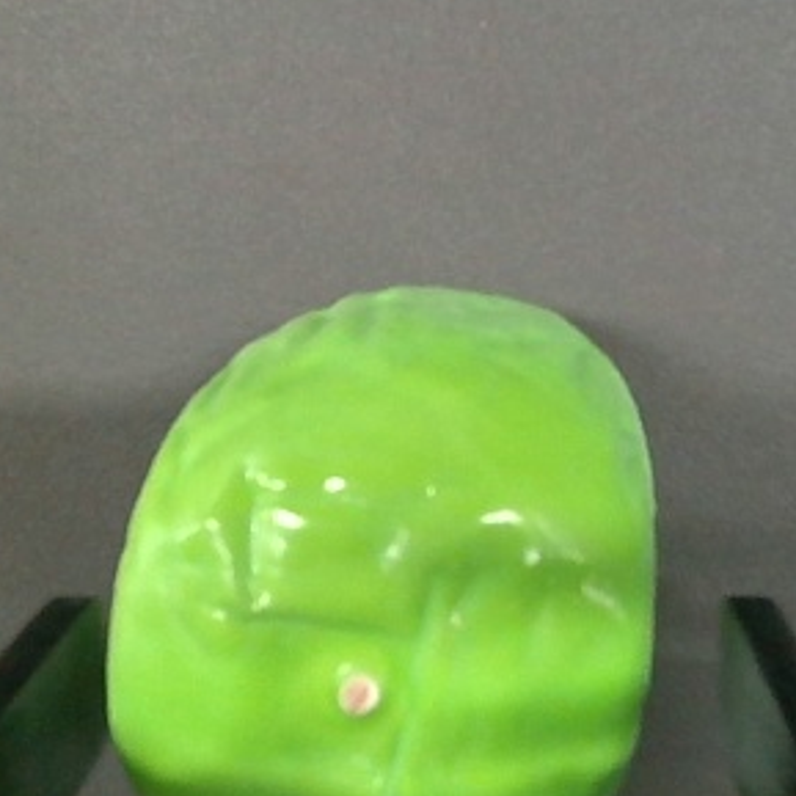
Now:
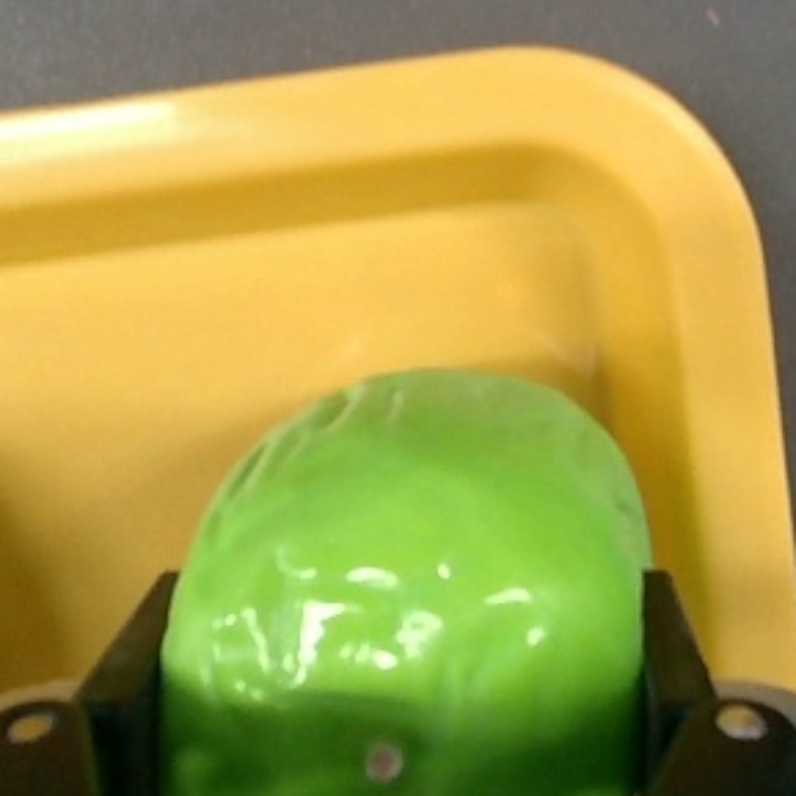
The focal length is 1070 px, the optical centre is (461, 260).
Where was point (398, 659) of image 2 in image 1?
moved
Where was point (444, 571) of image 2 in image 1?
moved
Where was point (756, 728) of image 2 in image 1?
on the gripper
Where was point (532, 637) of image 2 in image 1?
moved
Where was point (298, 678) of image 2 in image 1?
moved
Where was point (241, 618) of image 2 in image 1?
moved
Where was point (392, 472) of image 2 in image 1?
moved
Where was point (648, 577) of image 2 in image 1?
on the gripper
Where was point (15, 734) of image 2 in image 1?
on the gripper
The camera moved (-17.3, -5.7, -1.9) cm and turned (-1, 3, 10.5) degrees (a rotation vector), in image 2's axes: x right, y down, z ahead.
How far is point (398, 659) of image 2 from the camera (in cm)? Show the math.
Match in image 1: it moved, so can't triangulate
Estimated depth ≈ 11.7 cm
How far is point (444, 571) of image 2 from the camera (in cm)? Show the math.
Match in image 1: it moved, so can't triangulate
Estimated depth ≈ 11.9 cm
